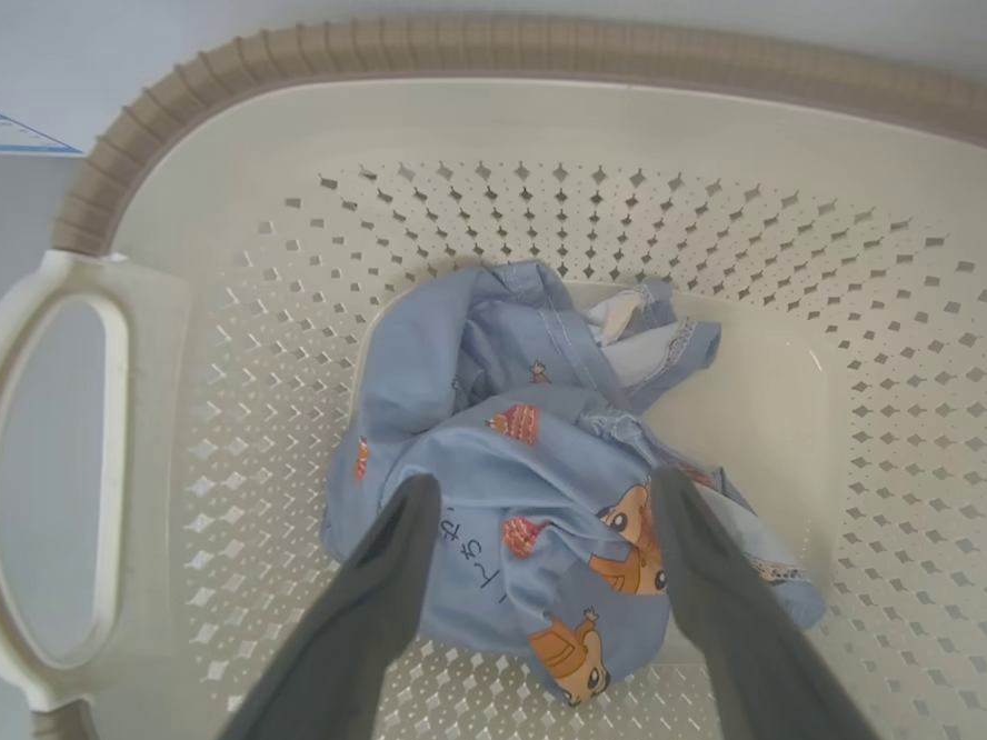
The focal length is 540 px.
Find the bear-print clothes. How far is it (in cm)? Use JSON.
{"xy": [475, 446], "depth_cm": 21.2}
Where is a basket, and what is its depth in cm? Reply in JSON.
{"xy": [628, 56], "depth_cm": 12.8}
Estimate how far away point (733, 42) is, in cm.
12.0
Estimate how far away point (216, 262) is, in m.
0.169
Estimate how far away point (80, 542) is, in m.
0.306
